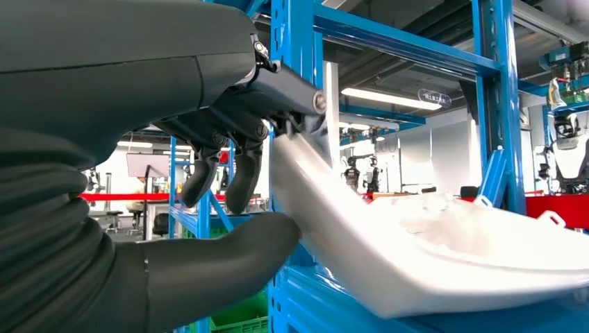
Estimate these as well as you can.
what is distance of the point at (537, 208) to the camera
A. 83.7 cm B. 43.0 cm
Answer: B. 43.0 cm
